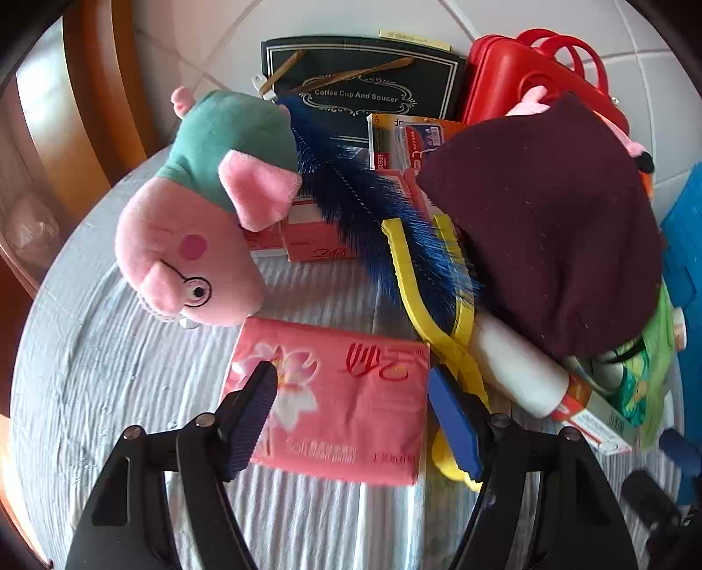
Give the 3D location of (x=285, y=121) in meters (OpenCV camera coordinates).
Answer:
(-0.049, -0.133, 0.170)

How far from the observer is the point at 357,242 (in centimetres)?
19.8

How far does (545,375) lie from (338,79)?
1.314 feet

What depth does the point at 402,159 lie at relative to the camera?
28.3cm

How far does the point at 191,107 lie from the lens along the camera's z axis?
0.14 meters

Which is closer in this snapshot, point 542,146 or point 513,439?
point 513,439

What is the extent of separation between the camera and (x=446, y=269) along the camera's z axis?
0.17 metres

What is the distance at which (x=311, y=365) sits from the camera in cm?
14.1

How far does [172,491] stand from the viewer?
0.411 feet

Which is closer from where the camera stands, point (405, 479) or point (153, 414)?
point (405, 479)

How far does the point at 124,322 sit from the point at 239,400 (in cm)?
22.1

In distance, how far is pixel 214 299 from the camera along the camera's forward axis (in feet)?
0.56

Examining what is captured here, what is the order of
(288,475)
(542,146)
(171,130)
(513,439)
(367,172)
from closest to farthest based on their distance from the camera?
(513,439)
(542,146)
(288,475)
(367,172)
(171,130)

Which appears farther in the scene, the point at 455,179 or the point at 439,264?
the point at 439,264

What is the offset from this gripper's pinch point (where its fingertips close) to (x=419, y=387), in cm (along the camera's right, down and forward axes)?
(3.8, 1.5, 0.7)

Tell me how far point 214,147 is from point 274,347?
0.420ft

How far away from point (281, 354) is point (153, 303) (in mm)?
91

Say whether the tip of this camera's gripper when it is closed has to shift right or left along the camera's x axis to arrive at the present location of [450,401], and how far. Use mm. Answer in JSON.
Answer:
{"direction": "right", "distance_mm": 38}

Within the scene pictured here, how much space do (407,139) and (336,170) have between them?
0.12m

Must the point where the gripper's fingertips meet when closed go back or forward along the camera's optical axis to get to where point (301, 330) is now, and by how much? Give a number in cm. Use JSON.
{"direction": "forward", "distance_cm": 2.4}

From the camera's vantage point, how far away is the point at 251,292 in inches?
7.67

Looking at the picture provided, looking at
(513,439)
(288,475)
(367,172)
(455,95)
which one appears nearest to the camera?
(513,439)

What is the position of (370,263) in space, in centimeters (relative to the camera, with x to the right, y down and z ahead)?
(1.4, -2.4, 19.4)

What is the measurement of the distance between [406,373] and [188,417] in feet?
0.53

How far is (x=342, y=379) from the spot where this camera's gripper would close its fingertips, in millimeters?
13

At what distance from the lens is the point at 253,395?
86mm

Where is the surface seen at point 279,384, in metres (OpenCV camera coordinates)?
(-0.038, 0.047, 0.135)
